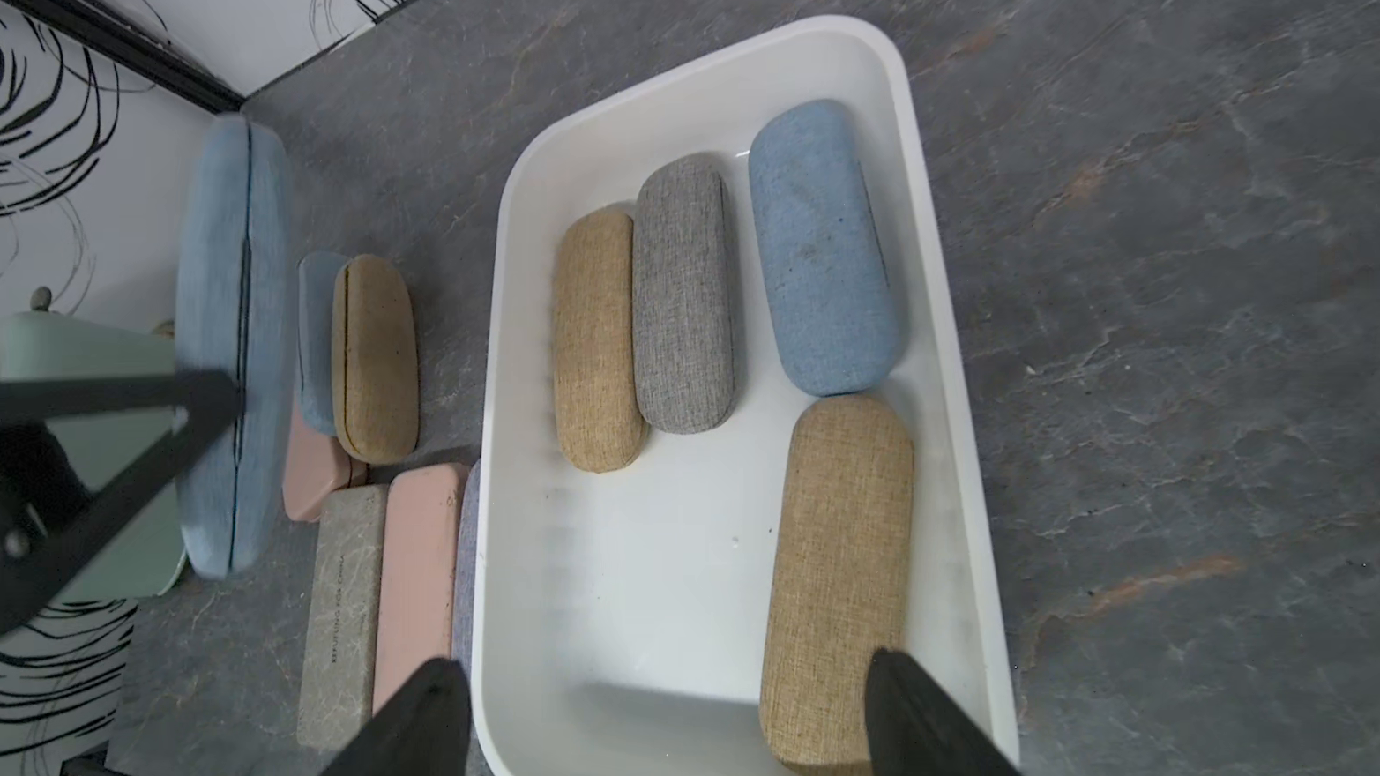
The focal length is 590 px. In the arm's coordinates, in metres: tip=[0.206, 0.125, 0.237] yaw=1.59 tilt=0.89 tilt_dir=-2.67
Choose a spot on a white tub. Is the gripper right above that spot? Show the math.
White tub: pixel (621, 563)
Spot straight below the gripper: (882, 601)
Offset right in the picture ≈ -0.155 m
Offset up in the picture ≈ 0.013 m
Picture right, in the arm's axes = (cos(yaw), sin(yaw)) = (cos(1.59), sin(1.59)) = (-0.019, 1.000)
Picture up, in the arm's axes = (-sin(yaw), cos(yaw)) = (-1.000, -0.019)
Move = offset right × picture right + offset up × picture up = -0.155 × (-0.019, 1.000) + 0.013 × (-1.000, -0.019) = (-0.010, -0.155) m
New position = tip + move = (0.206, 0.125) + (-0.010, -0.155) = (0.196, -0.030) m
Distance to move = √((-0.010)² + (-0.155)²) = 0.155 m
Lined up (within 0.02 m)? 0.155 ≥ 0.02, so no
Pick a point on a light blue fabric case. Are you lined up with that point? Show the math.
Light blue fabric case: pixel (233, 269)
Spot straight below the gripper: (882, 601)
Offset right in the picture ≈ -0.182 m
Offset up in the picture ≈ 0.109 m
Picture right, in the arm's axes = (cos(yaw), sin(yaw)) = (cos(1.59), sin(1.59)) = (-0.019, 1.000)
Picture up, in the arm's axes = (-sin(yaw), cos(yaw)) = (-1.000, -0.019)
Move = offset right × picture right + offset up × picture up = -0.182 × (-0.019, 1.000) + 0.109 × (-1.000, -0.019) = (-0.106, -0.184) m
New position = tip + move = (0.206, 0.125) + (-0.106, -0.184) = (0.100, -0.059) m
Distance to move = √((-0.106)² + (-0.184)²) = 0.212 m
Lined up (within 0.02 m)? 0.212 ≥ 0.02, so no
